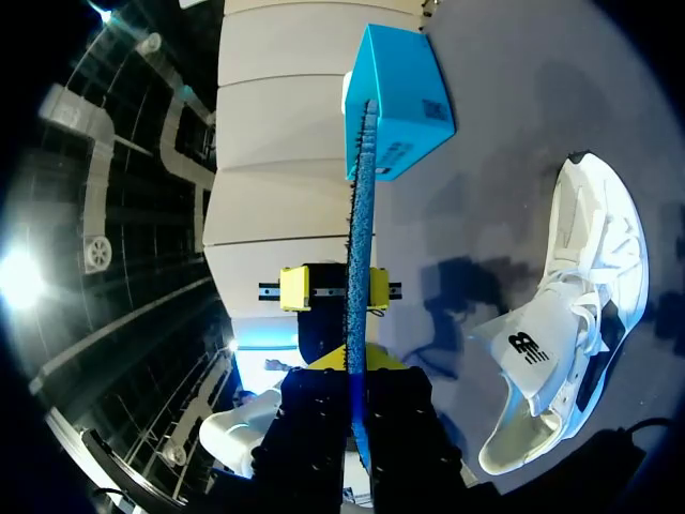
The spot at (217, 390) has a depth from the camera of 5.1m.
Comparing how far the spot at (303, 240) and the spot at (173, 310) are from the camera, the farther is the spot at (173, 310).
The spot at (380, 254) lies at a distance from the spot at (303, 240) of about 0.9m.
The scene depth at the spot at (172, 180) is 3.6m.
Seen from the camera, of the spot at (172, 177) and the spot at (380, 254) the further one is the spot at (172, 177).
The spot at (254, 165) sits 1.7m from the camera.
